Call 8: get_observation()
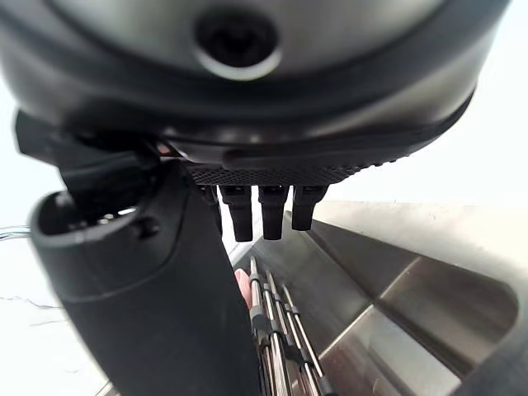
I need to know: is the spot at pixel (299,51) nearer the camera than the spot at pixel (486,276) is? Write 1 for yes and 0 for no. 1
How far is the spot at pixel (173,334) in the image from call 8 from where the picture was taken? 5.5cm.
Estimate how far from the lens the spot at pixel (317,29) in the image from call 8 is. 4.1cm.
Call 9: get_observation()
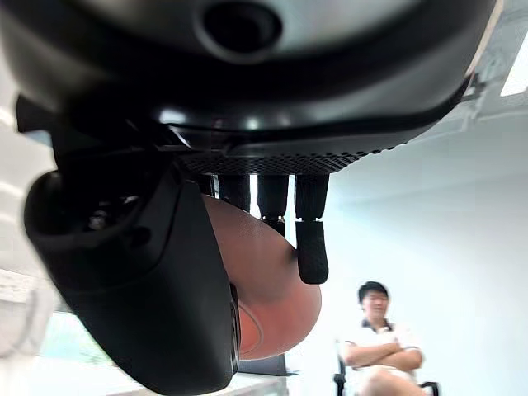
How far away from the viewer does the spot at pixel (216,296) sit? 7.5cm.
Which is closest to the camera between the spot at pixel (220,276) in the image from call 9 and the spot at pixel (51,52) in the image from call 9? The spot at pixel (51,52) in the image from call 9.
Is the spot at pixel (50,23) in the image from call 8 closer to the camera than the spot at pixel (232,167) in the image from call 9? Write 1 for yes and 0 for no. 1
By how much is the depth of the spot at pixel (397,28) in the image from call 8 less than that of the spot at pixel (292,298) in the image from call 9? 8.1cm.
